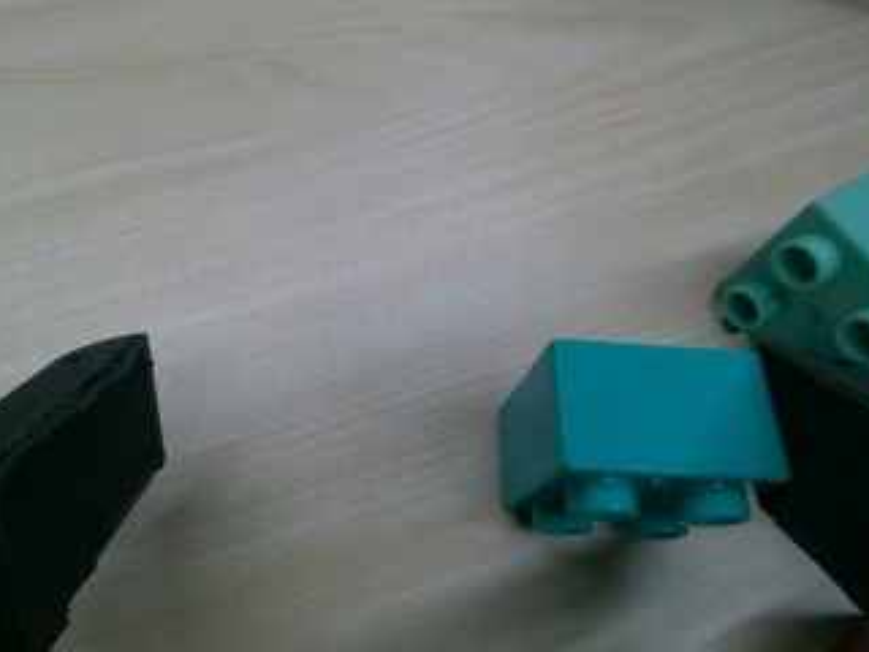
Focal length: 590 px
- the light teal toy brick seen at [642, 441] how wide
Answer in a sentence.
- The estimated width of the light teal toy brick seen at [642, 441] is 4.3cm.
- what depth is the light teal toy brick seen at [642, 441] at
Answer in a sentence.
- The distance between the lens and the light teal toy brick seen at [642, 441] is 8.3cm.
